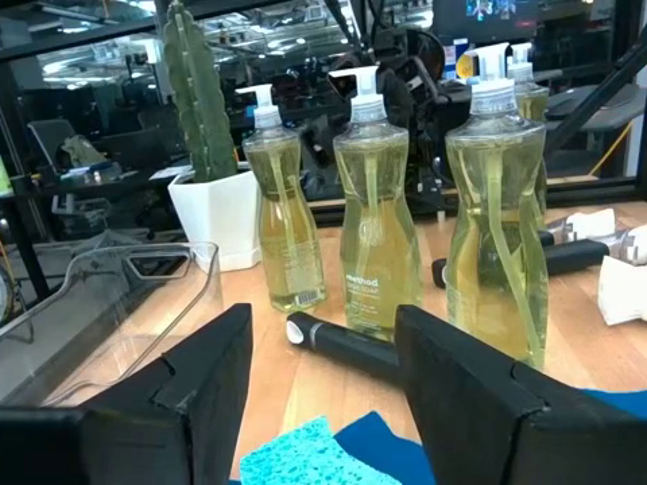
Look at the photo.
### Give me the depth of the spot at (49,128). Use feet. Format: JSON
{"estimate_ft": 10.1}

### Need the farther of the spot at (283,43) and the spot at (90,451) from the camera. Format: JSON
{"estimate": "spot at (283,43)"}

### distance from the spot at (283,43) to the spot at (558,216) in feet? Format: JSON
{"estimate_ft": 8.9}

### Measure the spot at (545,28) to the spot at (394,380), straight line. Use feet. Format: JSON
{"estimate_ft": 10.2}

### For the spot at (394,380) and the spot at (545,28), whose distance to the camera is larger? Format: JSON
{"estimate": "spot at (545,28)"}

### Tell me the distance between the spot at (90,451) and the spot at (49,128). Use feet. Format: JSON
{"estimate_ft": 12.4}

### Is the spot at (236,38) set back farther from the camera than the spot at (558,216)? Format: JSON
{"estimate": true}

